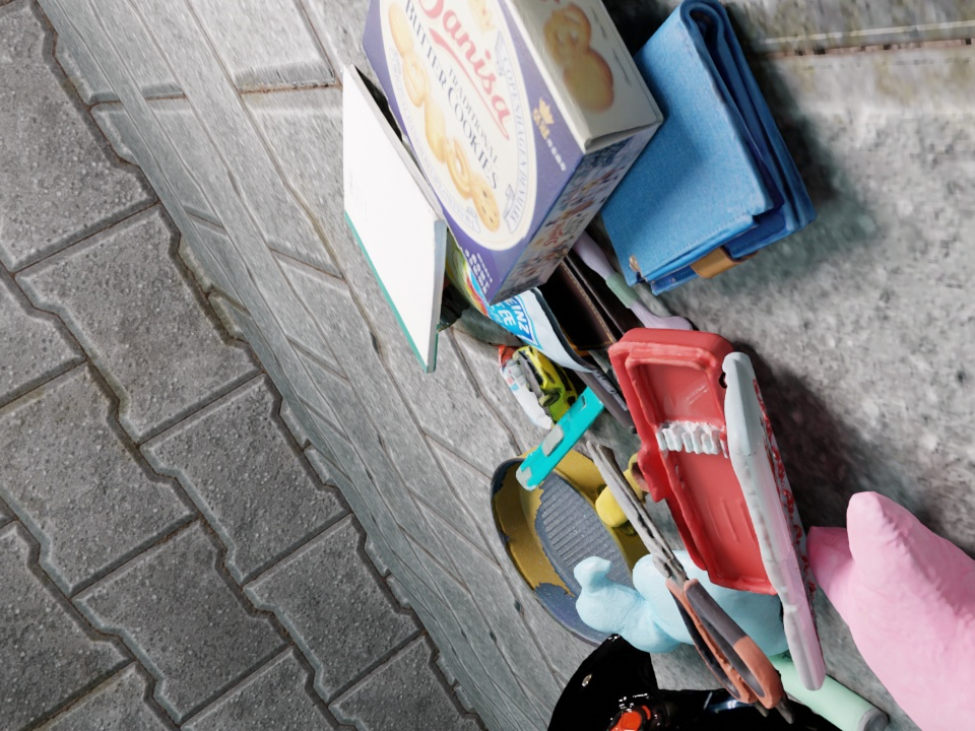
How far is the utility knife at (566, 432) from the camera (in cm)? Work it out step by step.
Opposite edges: (597, 396), (520, 484)
True size parallel to the image plane ≈ 8.9 cm
Apparent size = √((597 - 520)² + (484 - 396)²) = 117 px
Focal length ≈ 930 px
Depth = focal length × true size / apparent size = 930 × 8.9 / 117 = 70.7 cm
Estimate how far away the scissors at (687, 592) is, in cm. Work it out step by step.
Opposite edges: (587, 446), (792, 722)
True size parallel to the image plane ≈ 21.7 cm
Apparent size = √((792 - 587)² + (722 - 446)²) = 344 px
Depth = focal length × true size / apparent size = 930 × 21.7 / 344 = 58.7 cm
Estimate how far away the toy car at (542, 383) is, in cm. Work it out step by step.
Opposite edges: (519, 347), (567, 411)
True size parallel to the image plane ≈ 6.2 cm
Apparent size = √((567 - 519)² + (411 - 347)²) = 80 px
Depth = focal length × true size / apparent size = 930 × 6.2 / 80 = 72.1 cm
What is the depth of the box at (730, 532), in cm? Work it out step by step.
Opposite edges: (696, 331), (806, 687)
True size parallel to the image plane ≈ 21.4 cm
Apparent size = √((806 - 696)² + (687 - 331)²) = 373 px
Depth = focal length × true size / apparent size = 930 × 21.4 / 373 = 53.4 cm
